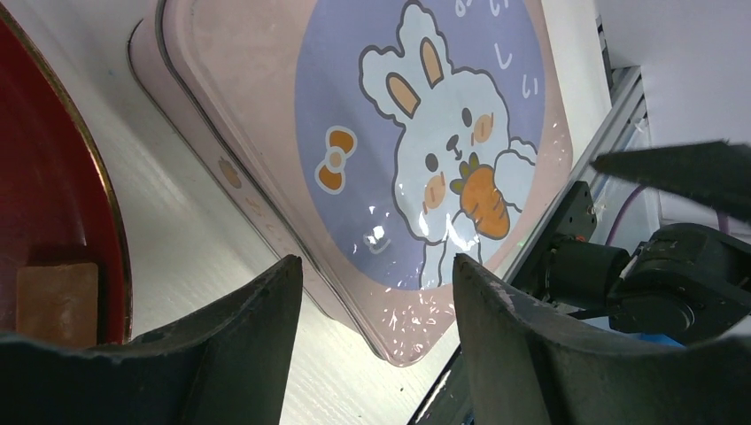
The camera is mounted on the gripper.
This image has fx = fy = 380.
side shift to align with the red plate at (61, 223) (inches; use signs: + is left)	+4.5
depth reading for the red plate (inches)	5.4
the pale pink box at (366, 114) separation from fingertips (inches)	2.3
